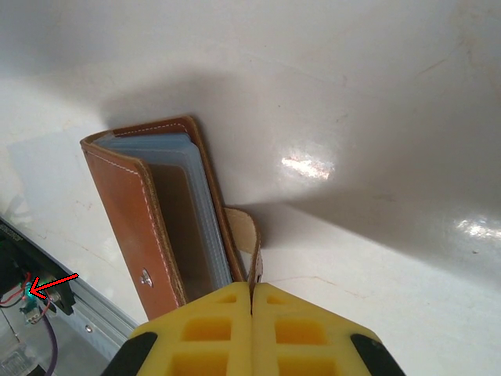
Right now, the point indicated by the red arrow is 40.8 cm from the gripper tips.
